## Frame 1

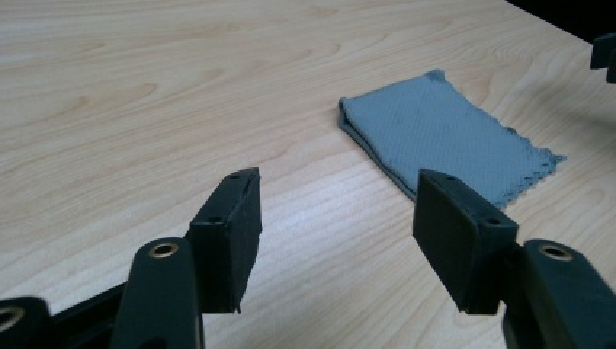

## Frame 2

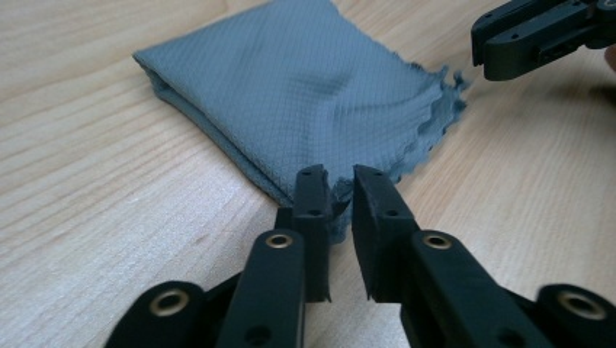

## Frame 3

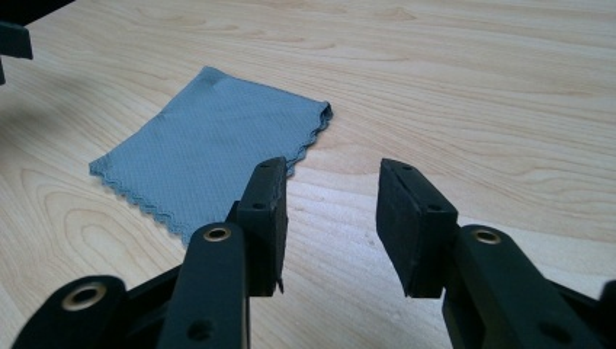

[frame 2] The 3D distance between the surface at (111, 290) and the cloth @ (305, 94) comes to 10.2 centimeters.
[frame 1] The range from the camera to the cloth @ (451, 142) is 22.8 centimeters.
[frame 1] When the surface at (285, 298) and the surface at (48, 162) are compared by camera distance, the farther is the surface at (48, 162).
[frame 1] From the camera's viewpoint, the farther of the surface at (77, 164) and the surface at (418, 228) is the surface at (77, 164).
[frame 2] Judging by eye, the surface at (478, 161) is 15.7 centimeters from the camera.
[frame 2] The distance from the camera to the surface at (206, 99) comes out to 12.0 centimeters.
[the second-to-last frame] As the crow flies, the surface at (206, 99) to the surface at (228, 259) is 6.0 centimeters.
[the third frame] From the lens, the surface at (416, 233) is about 7.3 centimeters away.
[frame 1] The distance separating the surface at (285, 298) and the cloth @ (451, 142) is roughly 16.3 centimeters.
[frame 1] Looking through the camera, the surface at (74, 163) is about 16.8 centimeters away.
